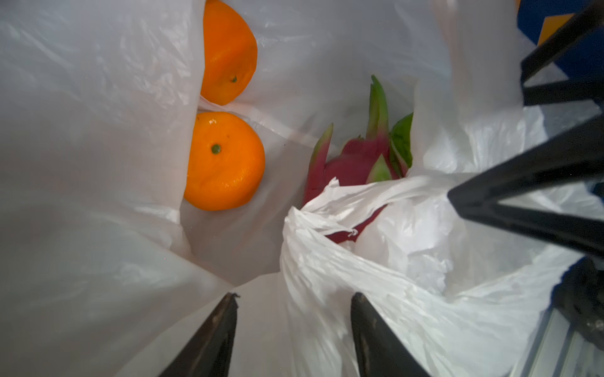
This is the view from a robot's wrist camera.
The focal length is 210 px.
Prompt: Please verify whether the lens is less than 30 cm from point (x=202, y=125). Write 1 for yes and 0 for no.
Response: 1

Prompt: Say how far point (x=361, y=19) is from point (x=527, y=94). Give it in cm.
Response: 23 cm.

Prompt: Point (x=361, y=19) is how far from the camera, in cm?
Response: 28 cm.

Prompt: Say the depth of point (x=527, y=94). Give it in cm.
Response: 13 cm.

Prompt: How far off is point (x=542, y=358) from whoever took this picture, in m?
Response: 0.21 m.

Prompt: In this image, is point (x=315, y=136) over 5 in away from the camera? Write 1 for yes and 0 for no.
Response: 1

